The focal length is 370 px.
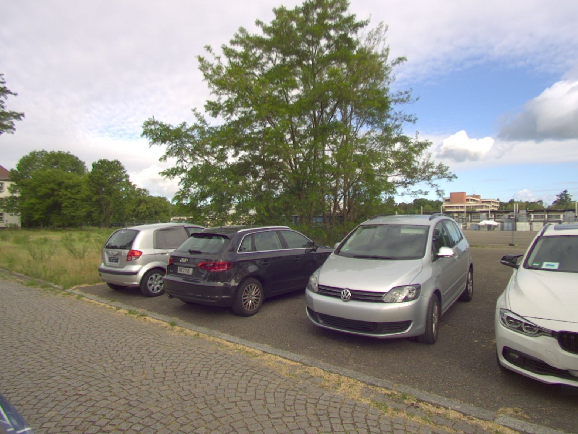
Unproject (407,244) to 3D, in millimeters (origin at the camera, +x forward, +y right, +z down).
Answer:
(7445, 2387, 527)

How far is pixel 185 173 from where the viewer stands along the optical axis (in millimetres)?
11066

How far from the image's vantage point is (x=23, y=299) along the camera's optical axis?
772 cm

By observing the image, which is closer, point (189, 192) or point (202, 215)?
point (189, 192)

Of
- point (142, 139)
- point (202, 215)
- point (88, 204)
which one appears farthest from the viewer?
point (88, 204)

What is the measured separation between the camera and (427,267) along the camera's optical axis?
4783 mm

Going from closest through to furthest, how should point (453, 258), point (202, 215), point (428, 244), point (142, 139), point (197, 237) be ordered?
point (453, 258)
point (428, 244)
point (197, 237)
point (142, 139)
point (202, 215)

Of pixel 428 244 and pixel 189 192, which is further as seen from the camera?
pixel 189 192

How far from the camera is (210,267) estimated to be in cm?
573

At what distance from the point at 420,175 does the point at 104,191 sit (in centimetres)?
5399

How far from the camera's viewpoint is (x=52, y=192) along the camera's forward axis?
64.6 m

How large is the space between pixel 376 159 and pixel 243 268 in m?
9.21

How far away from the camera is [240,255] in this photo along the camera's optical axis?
6.02 metres

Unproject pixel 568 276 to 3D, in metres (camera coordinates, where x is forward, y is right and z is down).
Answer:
(3.89, 2.93, 0.60)

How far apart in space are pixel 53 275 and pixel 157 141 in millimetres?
4882

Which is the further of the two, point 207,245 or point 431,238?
point 207,245

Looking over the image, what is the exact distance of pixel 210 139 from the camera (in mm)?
14008

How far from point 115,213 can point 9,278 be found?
165 ft

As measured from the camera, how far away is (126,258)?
7478mm

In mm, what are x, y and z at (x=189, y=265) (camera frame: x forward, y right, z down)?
(5963, -1614, 761)

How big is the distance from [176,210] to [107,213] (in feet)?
169

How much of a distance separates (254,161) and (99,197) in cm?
5638

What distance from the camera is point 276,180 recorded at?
13.8 meters
